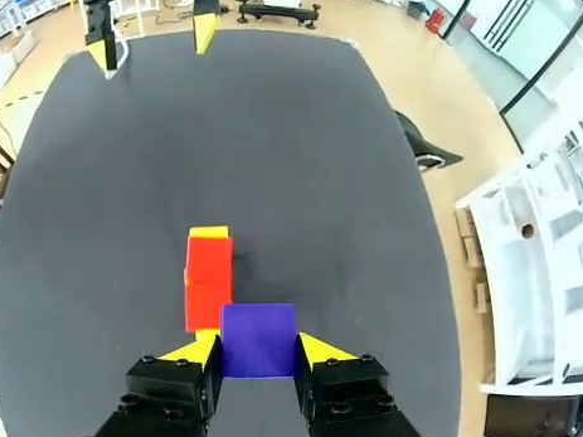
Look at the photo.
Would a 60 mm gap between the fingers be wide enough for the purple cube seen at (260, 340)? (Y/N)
Y

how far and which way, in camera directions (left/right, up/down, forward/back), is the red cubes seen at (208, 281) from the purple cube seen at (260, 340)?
left: 33 mm, then up: 22 mm, then forward: 41 mm

